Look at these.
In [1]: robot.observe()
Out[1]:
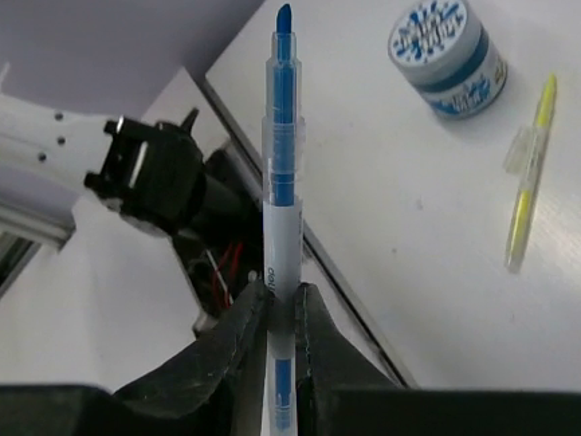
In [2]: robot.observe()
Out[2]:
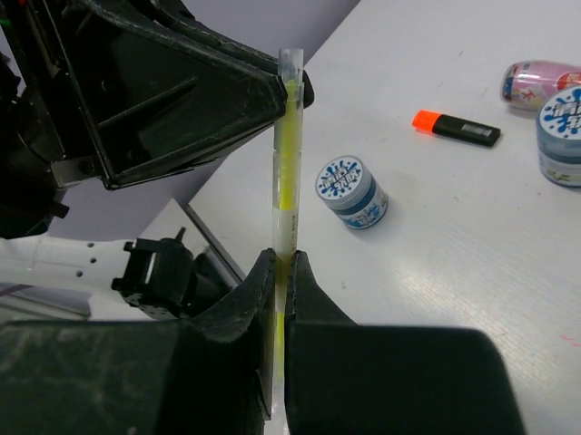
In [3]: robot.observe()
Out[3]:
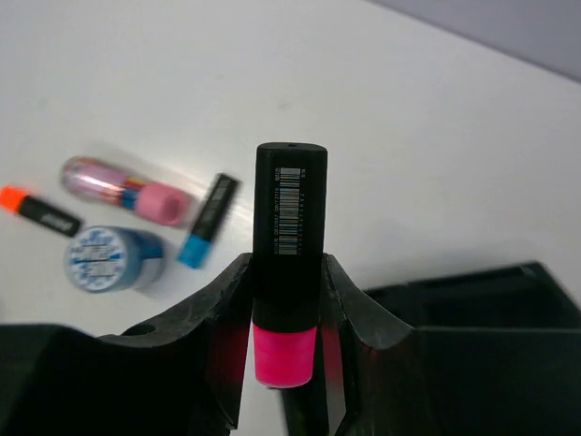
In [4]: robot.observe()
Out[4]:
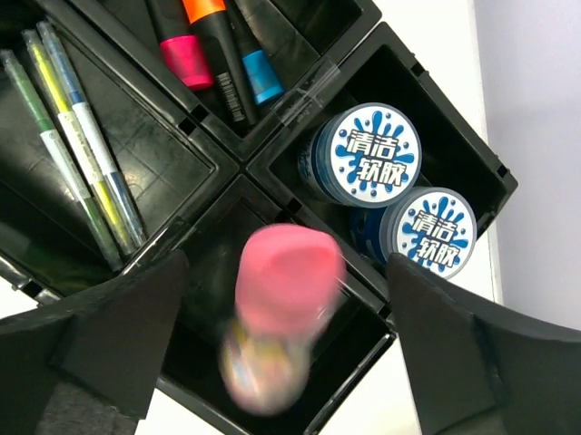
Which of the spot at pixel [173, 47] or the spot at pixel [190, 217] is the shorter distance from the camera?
the spot at pixel [190, 217]
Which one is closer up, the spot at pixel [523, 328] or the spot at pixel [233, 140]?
the spot at pixel [523, 328]
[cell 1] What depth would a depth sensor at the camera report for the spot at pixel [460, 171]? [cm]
approx. 38.7 centimetres
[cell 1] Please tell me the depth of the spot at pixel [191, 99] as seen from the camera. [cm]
approx. 67.0 centimetres
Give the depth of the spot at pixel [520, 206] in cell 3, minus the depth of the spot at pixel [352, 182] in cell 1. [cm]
-10.2 centimetres
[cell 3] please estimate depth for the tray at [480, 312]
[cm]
approx. 31.0 centimetres
